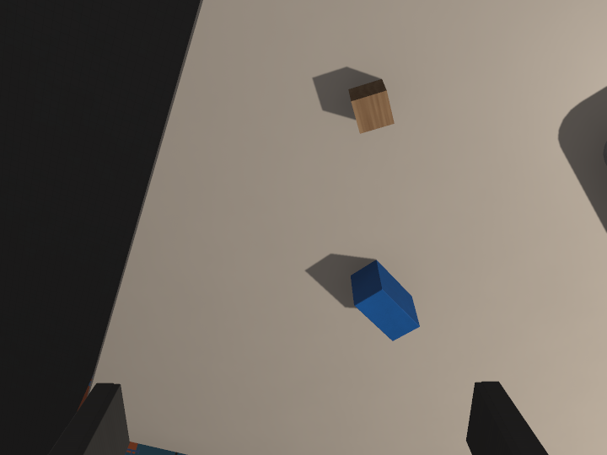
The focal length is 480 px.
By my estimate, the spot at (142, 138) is 1389 millimeters from the camera.
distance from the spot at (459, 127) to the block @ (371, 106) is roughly 89 millimeters
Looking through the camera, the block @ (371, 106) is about 368 millimeters away.
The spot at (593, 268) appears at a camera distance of 493 millimeters.
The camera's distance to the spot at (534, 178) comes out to 434 millimeters.
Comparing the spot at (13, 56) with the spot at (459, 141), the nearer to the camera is the spot at (459, 141).
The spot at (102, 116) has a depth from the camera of 1352 millimeters.
